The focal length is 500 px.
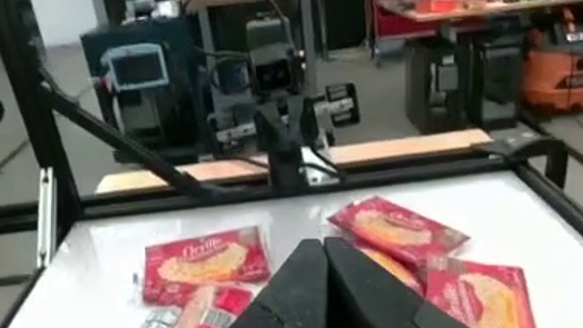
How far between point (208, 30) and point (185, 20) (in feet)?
0.602

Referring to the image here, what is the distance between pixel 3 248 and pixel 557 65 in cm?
307.9

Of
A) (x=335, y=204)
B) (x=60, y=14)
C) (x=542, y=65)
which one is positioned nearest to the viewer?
(x=335, y=204)

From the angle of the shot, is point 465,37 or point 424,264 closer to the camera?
point 424,264

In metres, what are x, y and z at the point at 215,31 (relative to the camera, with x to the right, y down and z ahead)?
(-0.458, -0.789, 2.966)

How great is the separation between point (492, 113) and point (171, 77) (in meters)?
1.873

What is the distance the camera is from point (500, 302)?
51.8cm

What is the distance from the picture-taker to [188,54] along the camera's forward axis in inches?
105.91

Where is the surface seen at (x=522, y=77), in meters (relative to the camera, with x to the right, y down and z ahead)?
(1.324, -0.497, 2.929)

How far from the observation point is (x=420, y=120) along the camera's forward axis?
301.7 cm

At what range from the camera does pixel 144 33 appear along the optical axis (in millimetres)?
2596

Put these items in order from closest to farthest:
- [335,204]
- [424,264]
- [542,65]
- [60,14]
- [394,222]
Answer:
[424,264], [394,222], [335,204], [542,65], [60,14]

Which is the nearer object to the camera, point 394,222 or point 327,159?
point 394,222

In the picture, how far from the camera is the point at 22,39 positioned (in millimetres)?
668

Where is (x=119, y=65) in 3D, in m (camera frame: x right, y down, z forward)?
(-0.905, -0.518, 2.585)

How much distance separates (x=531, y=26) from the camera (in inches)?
117.71

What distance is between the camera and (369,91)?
3.688 meters

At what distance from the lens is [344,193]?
0.789m

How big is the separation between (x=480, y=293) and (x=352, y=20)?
13.226ft

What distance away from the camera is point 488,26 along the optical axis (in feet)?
9.715

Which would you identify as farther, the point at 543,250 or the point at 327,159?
the point at 327,159

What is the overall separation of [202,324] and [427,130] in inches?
103.97

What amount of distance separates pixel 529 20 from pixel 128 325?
306.9 cm
